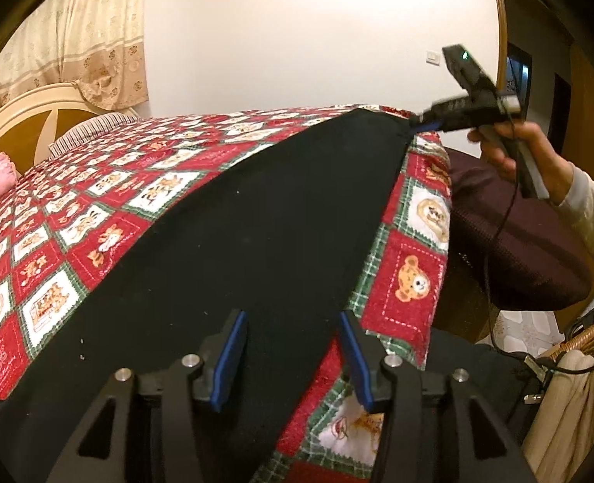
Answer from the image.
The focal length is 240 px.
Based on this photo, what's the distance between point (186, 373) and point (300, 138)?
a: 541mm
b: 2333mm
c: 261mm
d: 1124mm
c
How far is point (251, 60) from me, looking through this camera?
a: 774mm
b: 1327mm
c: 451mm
b
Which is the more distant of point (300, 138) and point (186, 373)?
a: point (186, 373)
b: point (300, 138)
b
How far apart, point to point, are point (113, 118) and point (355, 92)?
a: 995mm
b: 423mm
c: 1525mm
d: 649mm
c
